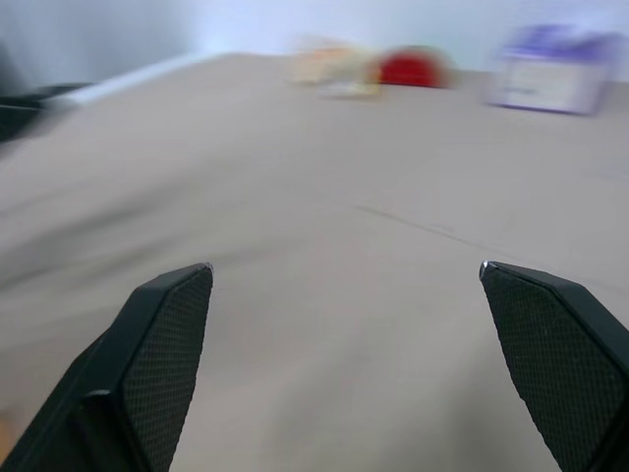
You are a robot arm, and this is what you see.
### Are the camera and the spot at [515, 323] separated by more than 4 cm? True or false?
True

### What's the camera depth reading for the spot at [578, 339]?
Approximately 6.6 cm

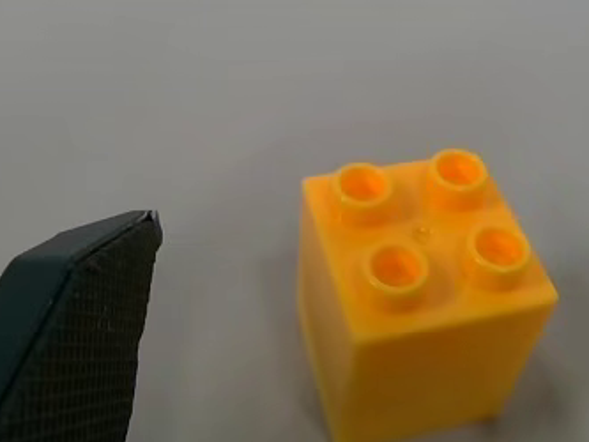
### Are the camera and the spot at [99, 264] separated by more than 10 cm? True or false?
False

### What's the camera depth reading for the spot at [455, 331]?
Approximately 10.0 cm

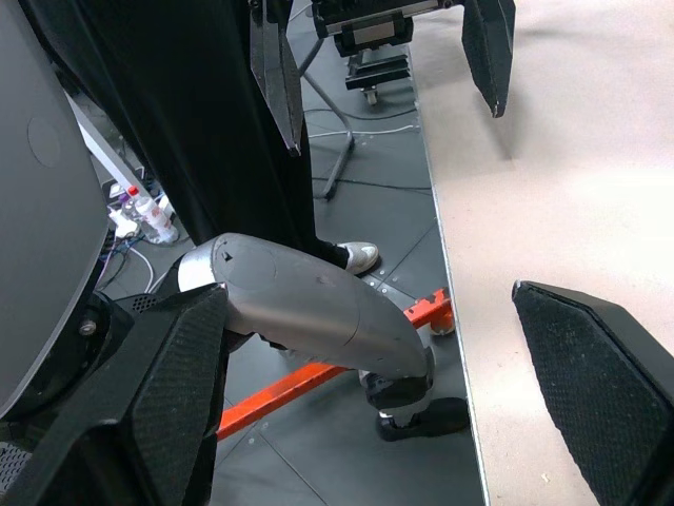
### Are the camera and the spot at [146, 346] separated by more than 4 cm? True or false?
True

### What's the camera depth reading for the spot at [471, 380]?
Approximately 11.5 cm

